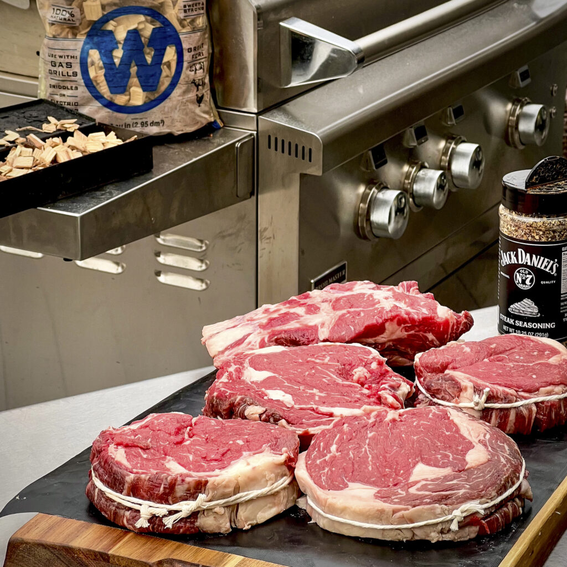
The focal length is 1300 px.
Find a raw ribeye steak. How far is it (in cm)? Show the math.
Pixel: (345, 322)
Endpoints: (204, 329), (469, 315)
Span in pixels = √((469 - 204)² + (329 - 315)²) = 265 px
Actual span ≈ 20.2 cm
Distance from the camera = focal length × actual span / span in pixels = 1300 × 20.2 / 265 = 99.1 cm
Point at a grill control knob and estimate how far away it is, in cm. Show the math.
Pixel: (382, 212)
Endpoints: (371, 239), (393, 189)
Span in pixels = √((393 - 371)² + (239 - 189)²) = 55 px
Actual span ≈ 5.4 cm
Distance from the camera = focal length × actual span / span in pixels = 1300 × 5.4 / 55 = 127.6 cm
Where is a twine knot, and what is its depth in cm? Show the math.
Pixel: (465, 513)
Endpoints: (450, 523), (479, 503)
Span in pixels = √((479 - 450)² + (523 - 503)²) = 35 px
Actual span ≈ 2.2 cm
Distance from the camera = focal length × actual span / span in pixels = 1300 × 2.2 / 35 = 81.7 cm
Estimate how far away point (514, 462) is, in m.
0.830
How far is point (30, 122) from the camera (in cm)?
108.8
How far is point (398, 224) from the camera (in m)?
1.275
